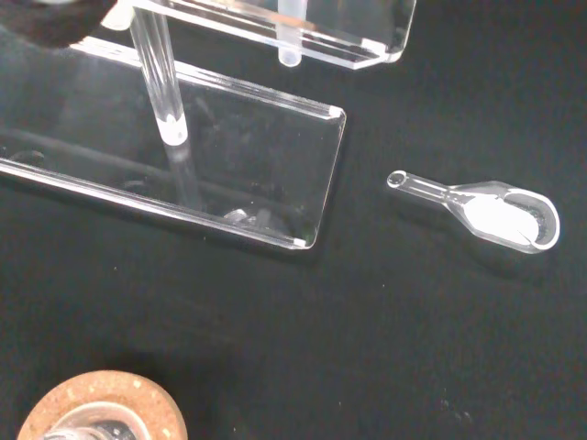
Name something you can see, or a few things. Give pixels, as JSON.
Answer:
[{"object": "clear glass scoop", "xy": [500, 213]}]

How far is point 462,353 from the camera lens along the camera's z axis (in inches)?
12.77

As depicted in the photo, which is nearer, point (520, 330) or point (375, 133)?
point (520, 330)

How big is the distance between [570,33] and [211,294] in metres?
0.308

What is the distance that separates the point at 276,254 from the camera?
329mm

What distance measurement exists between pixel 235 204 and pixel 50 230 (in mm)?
104

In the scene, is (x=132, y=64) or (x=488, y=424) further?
(x=132, y=64)

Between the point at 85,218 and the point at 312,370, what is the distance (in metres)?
0.155

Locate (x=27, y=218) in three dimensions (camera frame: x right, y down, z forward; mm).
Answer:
(-152, -1, 320)

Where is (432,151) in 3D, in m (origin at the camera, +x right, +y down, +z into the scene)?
(0.087, -0.044, 0.359)

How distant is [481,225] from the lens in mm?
341

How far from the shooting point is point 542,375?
32.6 centimetres

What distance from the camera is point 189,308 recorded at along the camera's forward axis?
31.5cm

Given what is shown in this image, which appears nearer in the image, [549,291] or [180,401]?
[180,401]

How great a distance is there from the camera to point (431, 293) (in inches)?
13.09

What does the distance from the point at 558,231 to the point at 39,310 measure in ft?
0.986

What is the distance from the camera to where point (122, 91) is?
0.347 m

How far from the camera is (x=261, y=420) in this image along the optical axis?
302mm
